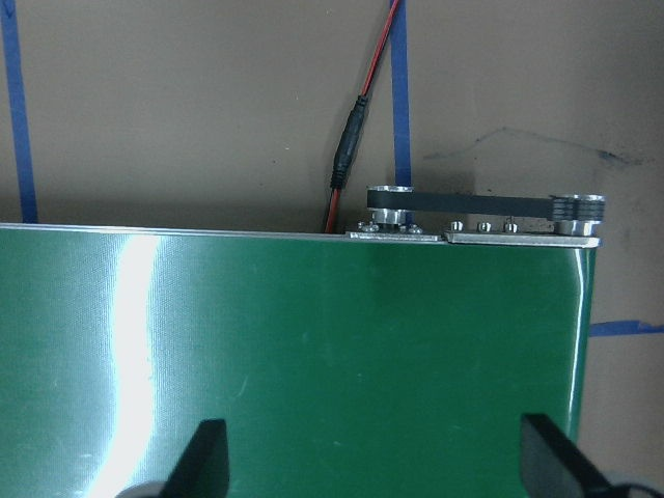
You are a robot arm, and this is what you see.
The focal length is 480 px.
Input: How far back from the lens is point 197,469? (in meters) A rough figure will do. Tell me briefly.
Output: The range from the camera to point 197,469 is 0.12 meters.
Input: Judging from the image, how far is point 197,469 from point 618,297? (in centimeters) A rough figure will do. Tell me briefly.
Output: In the real scene, point 197,469 and point 618,297 are separated by 31 centimeters, point to point.
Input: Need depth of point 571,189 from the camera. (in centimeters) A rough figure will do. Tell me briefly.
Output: Point 571,189 has a depth from the camera of 32 centimeters.
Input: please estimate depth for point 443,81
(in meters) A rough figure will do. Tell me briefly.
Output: The camera is separated from point 443,81 by 0.31 meters.
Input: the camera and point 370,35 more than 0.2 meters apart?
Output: Yes
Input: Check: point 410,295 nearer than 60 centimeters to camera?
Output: Yes
